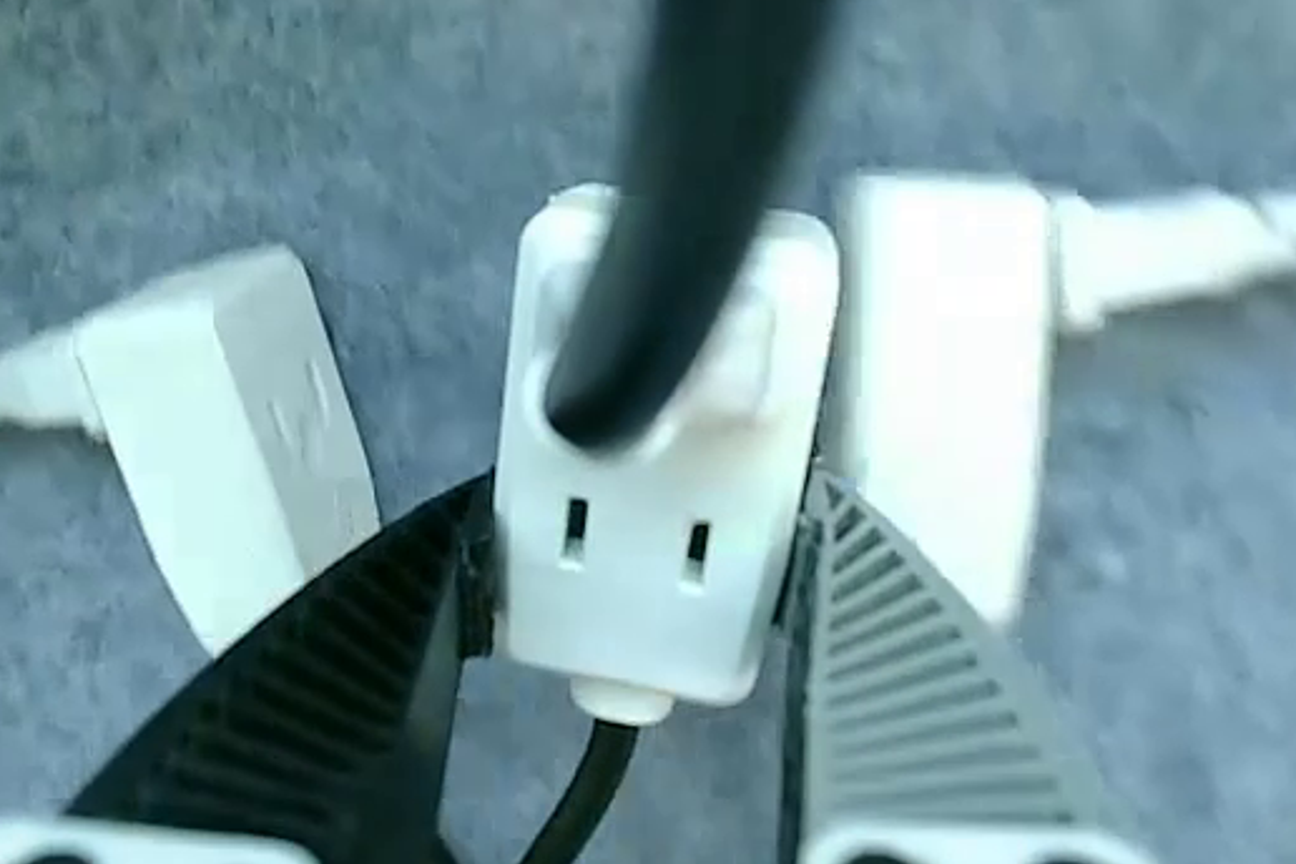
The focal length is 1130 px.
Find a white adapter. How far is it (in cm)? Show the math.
Pixel: (644, 551)
Opposite edges: (500, 439), (802, 480)
Apparent size = sqrt((802 - 500)**2 + (480 - 439)**2) = 305 px
Physical size ~ 3.1 cm
Depth = focal length * physical size / apparent size = 1130 * 3.1 / 305 = 11.5 cm
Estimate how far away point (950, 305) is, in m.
0.126
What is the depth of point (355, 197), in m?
0.162
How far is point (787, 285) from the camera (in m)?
0.105
